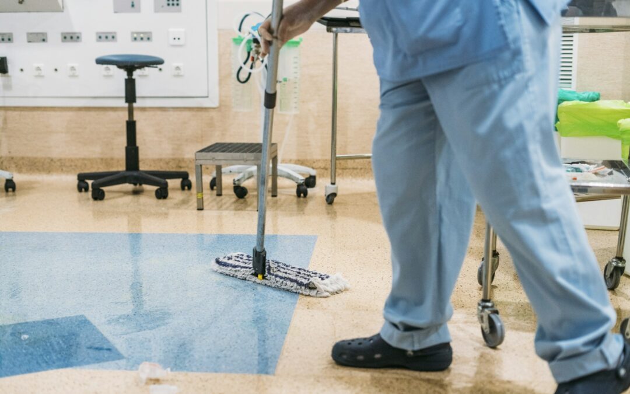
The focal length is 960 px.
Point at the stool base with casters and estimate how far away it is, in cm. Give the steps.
Pixel: (131, 143)
Endpoints: (130, 55), (131, 183)
Span in the image = sqrt((131 - 130)^2 + (183 - 55)^2) = 128 px
Actual span: about 63.4 cm
Depth = focal length * actual span / span in the image = 960 * 63.4 / 128 = 475.5 cm
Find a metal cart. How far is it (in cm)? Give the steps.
Pixel: (333, 157)
Endpoints: (331, 204), (341, 18)
Span in the image = sqrt((341 - 331)^2 + (204 - 18)^2) = 186 px
Actual span: about 82.2 cm
Depth = focal length * actual span / span in the image = 960 * 82.2 / 186 = 424.3 cm
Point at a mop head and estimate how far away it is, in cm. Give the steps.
Pixel: (282, 275)
Endpoints: (213, 262), (348, 288)
Span in the image = sqrt((348 - 213)^2 + (288 - 262)^2) = 137 px
Actual span: about 44.7 cm
Depth = focal length * actual span / span in the image = 960 * 44.7 / 137 = 313.2 cm
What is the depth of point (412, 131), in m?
2.412
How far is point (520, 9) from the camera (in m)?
2.181
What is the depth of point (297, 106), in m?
5.114
